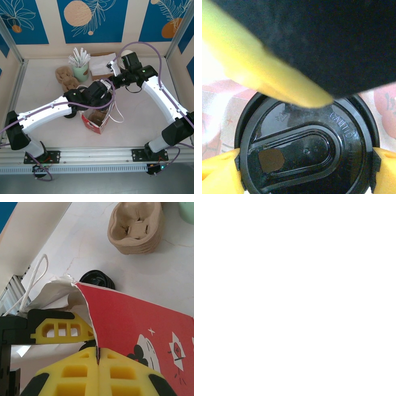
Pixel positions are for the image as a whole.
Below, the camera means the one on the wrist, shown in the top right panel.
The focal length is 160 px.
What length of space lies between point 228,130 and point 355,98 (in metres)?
0.15

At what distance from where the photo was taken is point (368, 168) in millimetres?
84

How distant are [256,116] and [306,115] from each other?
27mm

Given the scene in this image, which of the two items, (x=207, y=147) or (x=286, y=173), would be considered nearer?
(x=286, y=173)

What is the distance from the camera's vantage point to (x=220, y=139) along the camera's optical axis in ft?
0.54

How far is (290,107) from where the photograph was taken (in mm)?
85

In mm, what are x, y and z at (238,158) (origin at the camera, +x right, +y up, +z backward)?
(-30, -31, -81)

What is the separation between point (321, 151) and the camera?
86 mm

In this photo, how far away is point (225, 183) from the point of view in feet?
0.22

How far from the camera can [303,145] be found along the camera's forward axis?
0.09m

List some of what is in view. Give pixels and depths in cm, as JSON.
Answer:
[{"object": "takeout coffee", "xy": [309, 155], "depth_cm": 8.7}]

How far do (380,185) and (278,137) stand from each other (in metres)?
0.06

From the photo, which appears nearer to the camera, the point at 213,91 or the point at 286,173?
the point at 286,173

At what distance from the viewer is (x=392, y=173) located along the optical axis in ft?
0.21

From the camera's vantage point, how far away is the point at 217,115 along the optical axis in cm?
17.4

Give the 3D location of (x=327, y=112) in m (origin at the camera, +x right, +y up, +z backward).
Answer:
(0.015, -0.008, -0.085)

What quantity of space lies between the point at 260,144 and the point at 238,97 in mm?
123

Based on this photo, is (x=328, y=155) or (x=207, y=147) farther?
(x=207, y=147)
